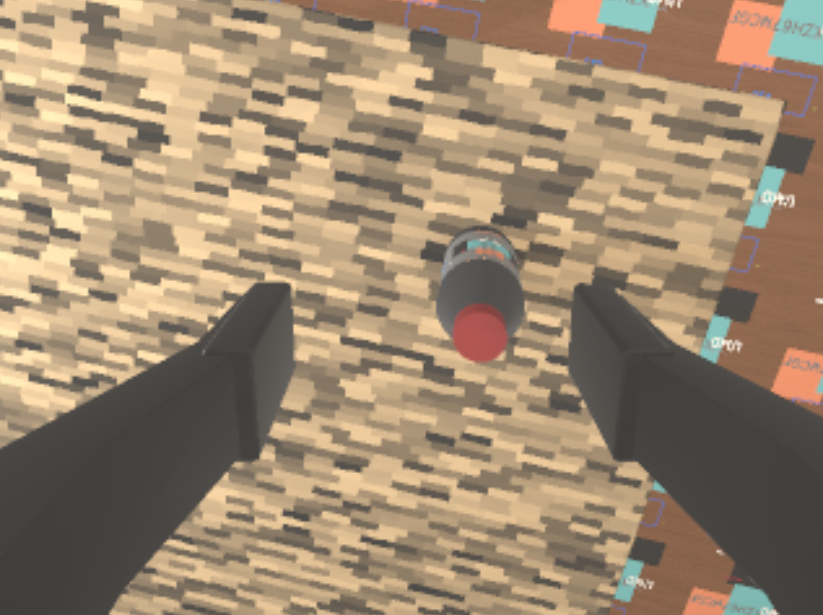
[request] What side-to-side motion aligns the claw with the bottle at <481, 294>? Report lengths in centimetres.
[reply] 3.5 centimetres to the right or so.
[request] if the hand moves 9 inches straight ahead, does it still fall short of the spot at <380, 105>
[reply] Yes
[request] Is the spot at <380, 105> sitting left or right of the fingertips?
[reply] Confirmed: left.
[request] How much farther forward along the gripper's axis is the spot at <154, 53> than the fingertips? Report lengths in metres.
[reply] Roughly 0.339 metres.
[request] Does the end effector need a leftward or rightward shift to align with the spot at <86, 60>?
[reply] Left, I think.
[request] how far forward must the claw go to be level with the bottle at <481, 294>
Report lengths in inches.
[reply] The bottle at <481, 294> is 7.5 inches ahead.
